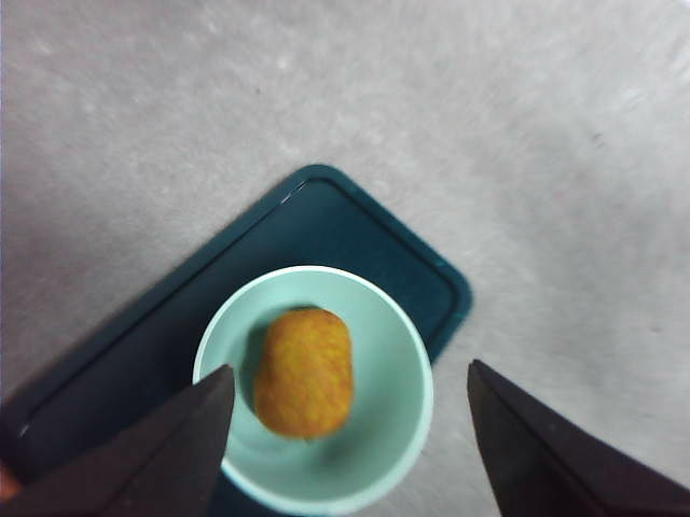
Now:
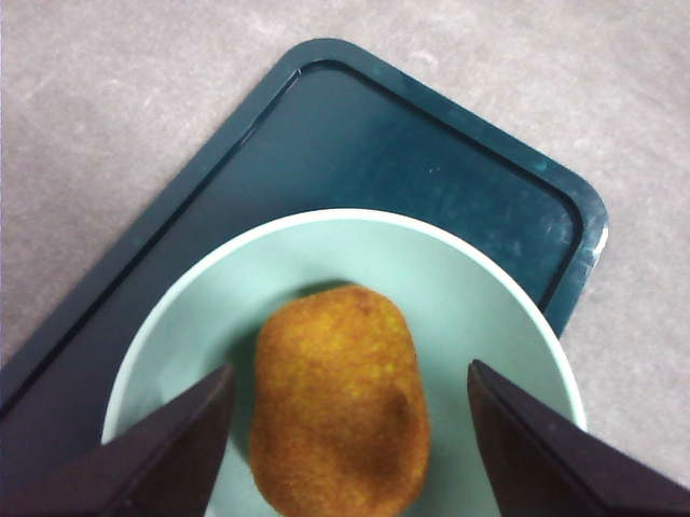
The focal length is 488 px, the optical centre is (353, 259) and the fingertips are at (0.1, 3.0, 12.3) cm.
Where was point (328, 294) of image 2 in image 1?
[310, 311]
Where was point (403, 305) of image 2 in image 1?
[348, 322]
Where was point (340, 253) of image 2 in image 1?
[317, 290]
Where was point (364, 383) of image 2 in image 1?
[323, 356]
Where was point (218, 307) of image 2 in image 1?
[250, 310]
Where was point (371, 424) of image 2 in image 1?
[324, 378]
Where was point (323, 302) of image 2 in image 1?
[308, 314]
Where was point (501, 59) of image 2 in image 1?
[428, 194]
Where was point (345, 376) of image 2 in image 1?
[314, 352]
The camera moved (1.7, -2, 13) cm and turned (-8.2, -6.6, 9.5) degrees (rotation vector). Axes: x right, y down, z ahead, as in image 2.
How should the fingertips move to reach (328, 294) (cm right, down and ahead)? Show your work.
In image 1: (310, 311)
Lens distortion: small
With the camera's turn undone = (310, 311) rotated by (8.2, 6.6, -9.5) degrees = (370, 243)
Shift in y = 243 - 294 = -51 px
Pixels from centre = 243 - 259 = -16 px
Depth = (focal length * move down - pixels from centre * move ahead) / shift = (488 * (-2) - (-16) * 13) / (-51) = (-976 - (-208)) / (-51) = -768 / (-51) = 15.1 cm
Right of the camera = (x - centre x) * depth / focal length = (328 - 353) * 15.1 / 488 = -0.8 cm
Down from the camera = (y - centre y) * depth / focal length = (294 - 259) * 15.1 / 488 = 1.1 cm
Offset = (right, down, depth) - fingertips = (-0.8, 1.1, 15.1) - (0.1, 3.0, 12.3) = (-0.9, -1.9, 2.8) cm
Between the fingers? no
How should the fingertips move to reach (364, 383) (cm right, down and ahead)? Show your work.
In image 1: (323, 356)
Lens distortion: small
With the camera's turn undone = (323, 356) rotated by (8.2, 6.6, -9.5) degrees = (390, 284)
Shift in y = 284 - 383 = -99 px
Pixels from centre = 284 - 259 = 25 px
Depth = (focal length * move down - pixels from centre * move ahead) / shift = (488 * (-2) - 25 * 13) / (-99) = (-976 - 325) / (-99) = -1301 / (-99) = 13.1 cm
Right of the camera = (x - centre x) * depth / focal length = (364 - 353) * 13.1 / 488 = 0.3 cm
Down from the camera = (y - centre y) * depth / focal length = (383 - 259) * 13.1 / 488 = 3.3 cm
Offset = (right, down, depth) - fingertips = (0.3, 3.3, 13.1) - (0.1, 3.0, 12.3) = (0.2, 0.3, 0.8) cm
Between the fingers? maybe
